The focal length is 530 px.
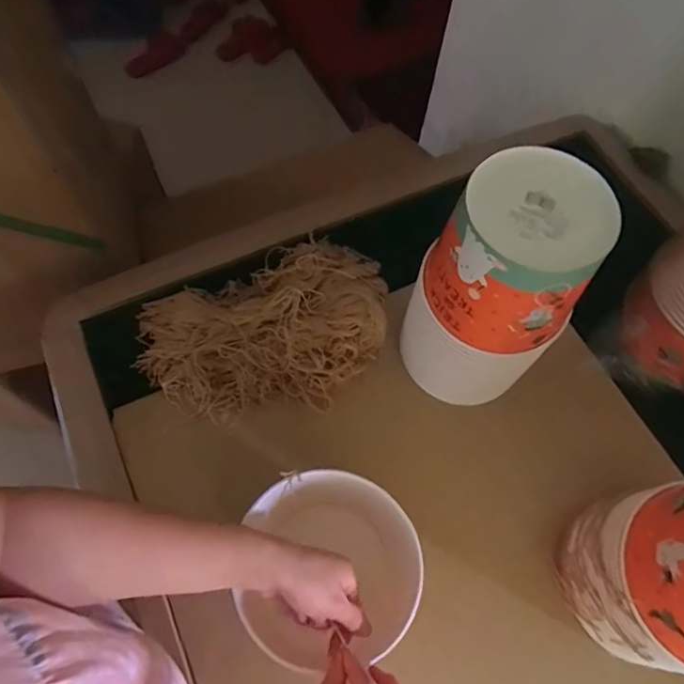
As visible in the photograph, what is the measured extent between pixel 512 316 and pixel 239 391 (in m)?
0.35

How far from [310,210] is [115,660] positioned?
23.33 inches

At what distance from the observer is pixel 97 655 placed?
350mm

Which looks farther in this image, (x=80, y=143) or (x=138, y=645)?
(x=80, y=143)

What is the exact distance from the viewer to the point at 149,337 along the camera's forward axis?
27.54 inches

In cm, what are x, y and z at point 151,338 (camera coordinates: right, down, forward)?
(-25.0, -0.5, 70.1)

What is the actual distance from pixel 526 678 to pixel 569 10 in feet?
4.13

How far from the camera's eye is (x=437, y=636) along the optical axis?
606 millimetres

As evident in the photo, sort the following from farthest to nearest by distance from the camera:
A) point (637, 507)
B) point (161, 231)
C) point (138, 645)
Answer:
point (161, 231)
point (637, 507)
point (138, 645)

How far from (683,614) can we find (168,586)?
1.311ft

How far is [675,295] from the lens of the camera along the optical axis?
1.871 feet

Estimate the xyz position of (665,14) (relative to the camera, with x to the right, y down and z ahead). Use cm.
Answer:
(68.4, -69.3, 110.1)

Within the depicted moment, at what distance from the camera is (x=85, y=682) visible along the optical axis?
322mm

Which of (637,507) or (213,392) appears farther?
(213,392)

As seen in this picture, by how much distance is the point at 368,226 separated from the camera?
79.2 centimetres

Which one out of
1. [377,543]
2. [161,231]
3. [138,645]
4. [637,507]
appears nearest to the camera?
[138,645]

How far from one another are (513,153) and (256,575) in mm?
410

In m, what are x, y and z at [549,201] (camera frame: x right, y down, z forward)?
(0.180, -0.122, 0.457)

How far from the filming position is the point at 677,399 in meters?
0.67

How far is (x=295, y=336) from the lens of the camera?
64.8cm

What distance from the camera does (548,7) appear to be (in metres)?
1.14

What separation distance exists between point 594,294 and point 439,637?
1.579ft
